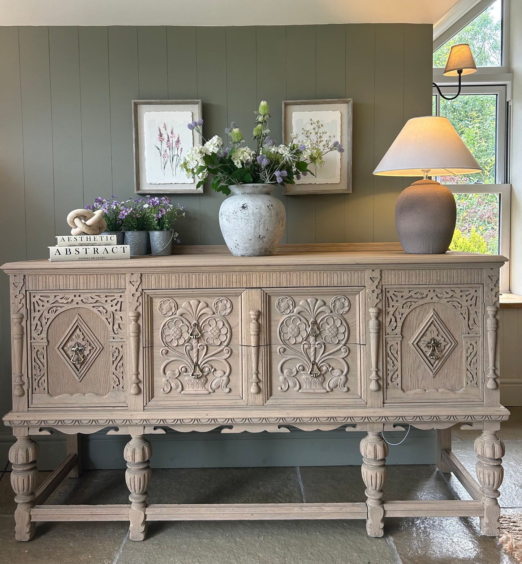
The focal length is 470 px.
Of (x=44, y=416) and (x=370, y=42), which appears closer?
(x=44, y=416)

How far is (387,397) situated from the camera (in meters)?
1.89

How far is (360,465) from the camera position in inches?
100

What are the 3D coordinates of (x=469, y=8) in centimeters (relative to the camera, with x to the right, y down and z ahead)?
(146, -191, 328)

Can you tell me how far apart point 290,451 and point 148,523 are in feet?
2.69

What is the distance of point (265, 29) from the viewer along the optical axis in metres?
2.40

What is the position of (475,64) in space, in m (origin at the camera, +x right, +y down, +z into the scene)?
(1.46, -1.48, 3.20)

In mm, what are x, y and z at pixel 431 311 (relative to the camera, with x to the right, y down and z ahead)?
(687, 117, 1888)

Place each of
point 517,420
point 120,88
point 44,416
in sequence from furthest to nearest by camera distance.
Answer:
point 517,420 → point 120,88 → point 44,416

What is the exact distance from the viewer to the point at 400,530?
1.96 metres

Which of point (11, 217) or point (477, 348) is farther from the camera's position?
point (11, 217)

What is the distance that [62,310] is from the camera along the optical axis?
189cm

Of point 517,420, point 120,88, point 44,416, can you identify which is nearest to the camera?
point 44,416

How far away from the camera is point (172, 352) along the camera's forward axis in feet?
6.21

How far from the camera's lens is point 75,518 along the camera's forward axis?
188 centimetres

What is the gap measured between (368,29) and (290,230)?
3.60 ft

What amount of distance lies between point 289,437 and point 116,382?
105 centimetres

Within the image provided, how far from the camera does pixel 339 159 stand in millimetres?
2436

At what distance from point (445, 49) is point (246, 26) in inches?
69.2

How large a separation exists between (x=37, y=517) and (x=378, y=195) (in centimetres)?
215

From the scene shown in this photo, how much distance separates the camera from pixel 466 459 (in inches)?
101

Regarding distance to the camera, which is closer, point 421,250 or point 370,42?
point 421,250

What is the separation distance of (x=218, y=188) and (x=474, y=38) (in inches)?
99.2
